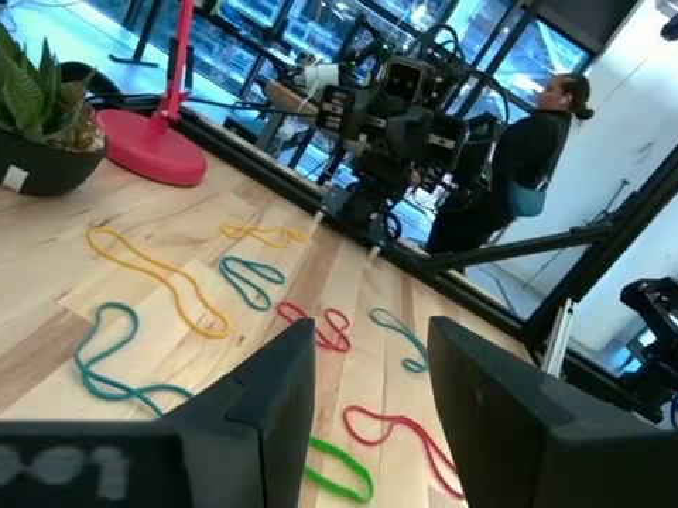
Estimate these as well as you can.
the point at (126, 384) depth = 28.2 cm
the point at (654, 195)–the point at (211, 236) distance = 63.8 cm
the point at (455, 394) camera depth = 8.9 cm
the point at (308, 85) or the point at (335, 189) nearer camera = the point at (335, 189)
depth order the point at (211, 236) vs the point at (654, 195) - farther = the point at (654, 195)
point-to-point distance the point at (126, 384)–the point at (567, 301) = 68.9 cm
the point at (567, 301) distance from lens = 74.9 cm
